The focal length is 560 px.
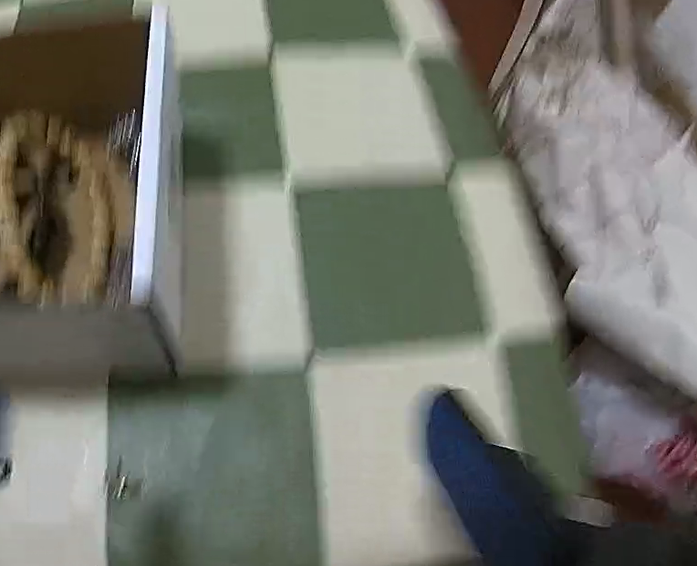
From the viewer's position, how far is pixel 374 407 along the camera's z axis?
8.09 inches

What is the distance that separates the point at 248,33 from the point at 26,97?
0.416ft

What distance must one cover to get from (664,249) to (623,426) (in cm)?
19.6

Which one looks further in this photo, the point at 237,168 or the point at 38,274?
the point at 237,168

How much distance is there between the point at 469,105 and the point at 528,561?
241mm

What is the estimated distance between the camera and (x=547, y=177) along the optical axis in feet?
2.037

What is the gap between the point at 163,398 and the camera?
19.5 cm

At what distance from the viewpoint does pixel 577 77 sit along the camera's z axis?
653 mm

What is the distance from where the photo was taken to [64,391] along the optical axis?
18.9 centimetres

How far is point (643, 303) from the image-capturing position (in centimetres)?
51.4

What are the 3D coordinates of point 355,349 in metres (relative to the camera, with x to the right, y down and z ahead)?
(0.003, 0.025, 0.214)

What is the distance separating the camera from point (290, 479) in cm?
19.0

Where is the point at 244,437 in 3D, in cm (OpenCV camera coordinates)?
(-3.5, 5.6, 19.4)

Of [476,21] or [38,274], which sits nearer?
[38,274]

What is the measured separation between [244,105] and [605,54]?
0.618 metres

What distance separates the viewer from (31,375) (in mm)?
187

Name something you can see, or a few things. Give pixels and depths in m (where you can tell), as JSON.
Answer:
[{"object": "round green-and-cream checkered table", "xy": [361, 257], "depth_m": 0.231}, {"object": "beaded bracelet", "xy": [24, 202]}]

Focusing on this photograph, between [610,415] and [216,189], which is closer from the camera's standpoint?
[216,189]
